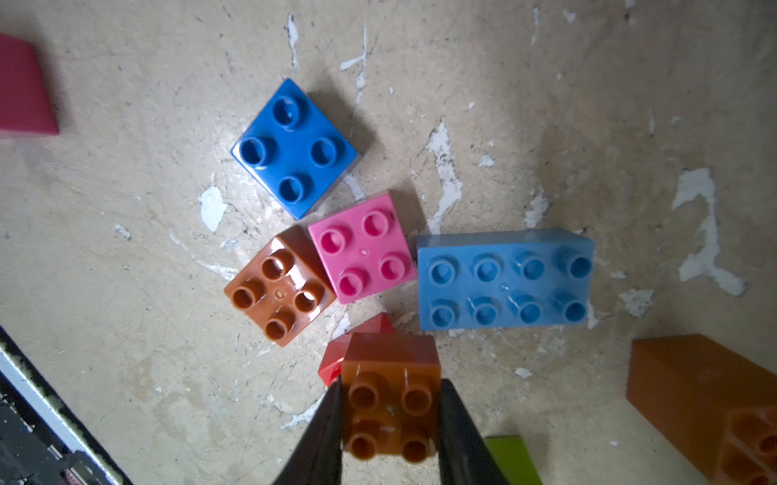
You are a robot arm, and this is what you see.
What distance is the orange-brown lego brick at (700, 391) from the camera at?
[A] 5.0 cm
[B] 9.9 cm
[B] 9.9 cm
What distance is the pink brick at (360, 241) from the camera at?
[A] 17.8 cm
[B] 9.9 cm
[B] 9.9 cm
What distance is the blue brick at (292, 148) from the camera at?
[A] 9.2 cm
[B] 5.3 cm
[A] 9.2 cm
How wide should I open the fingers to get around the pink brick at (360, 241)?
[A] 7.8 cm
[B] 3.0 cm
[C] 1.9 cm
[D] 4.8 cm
[B] 3.0 cm
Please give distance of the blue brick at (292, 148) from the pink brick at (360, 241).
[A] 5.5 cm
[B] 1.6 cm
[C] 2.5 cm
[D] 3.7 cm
[D] 3.7 cm
